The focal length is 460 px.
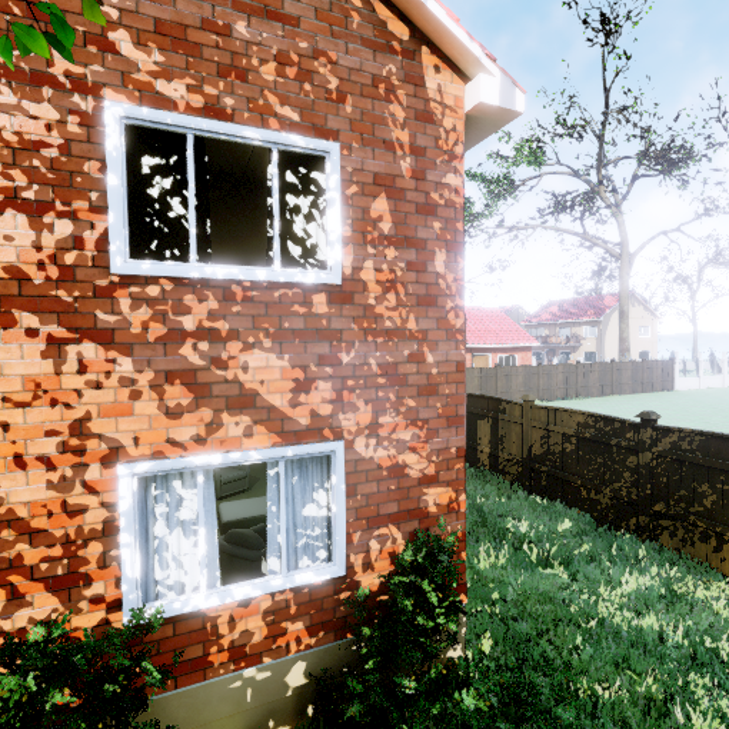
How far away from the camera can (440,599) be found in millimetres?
4698

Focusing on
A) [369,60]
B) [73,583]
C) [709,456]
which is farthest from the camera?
[709,456]

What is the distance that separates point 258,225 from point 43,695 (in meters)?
6.49

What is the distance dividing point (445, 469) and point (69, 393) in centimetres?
371

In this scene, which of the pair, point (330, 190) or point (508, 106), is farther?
point (508, 106)

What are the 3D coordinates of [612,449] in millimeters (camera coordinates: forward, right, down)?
(8793, 4953, 1690)

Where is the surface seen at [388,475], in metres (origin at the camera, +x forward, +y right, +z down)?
(4.96, 0.27, 1.20)

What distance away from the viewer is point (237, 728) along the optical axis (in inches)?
176

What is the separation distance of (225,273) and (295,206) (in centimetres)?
103

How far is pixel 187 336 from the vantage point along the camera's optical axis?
4.19 m

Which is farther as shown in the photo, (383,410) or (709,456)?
(709,456)

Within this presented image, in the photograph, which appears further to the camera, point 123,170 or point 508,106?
point 508,106

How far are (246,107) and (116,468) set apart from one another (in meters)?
3.41

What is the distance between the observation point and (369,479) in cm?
488

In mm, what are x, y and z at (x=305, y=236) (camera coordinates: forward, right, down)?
(4699, -587, -1304)

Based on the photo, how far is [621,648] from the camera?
5.47m

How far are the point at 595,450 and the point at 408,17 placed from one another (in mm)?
8230

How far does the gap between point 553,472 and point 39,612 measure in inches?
372

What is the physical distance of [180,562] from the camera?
14.4 feet

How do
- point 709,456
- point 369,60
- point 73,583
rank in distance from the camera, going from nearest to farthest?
point 73,583 → point 369,60 → point 709,456

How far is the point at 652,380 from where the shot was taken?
32.5 metres

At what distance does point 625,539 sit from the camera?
8108mm

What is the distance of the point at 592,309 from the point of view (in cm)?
5370
